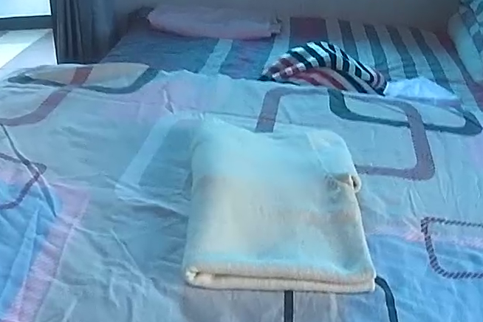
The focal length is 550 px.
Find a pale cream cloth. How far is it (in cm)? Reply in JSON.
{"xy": [272, 207], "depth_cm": 56.3}
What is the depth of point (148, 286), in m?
0.507
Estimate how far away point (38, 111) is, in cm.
81.0
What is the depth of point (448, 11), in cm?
203.9
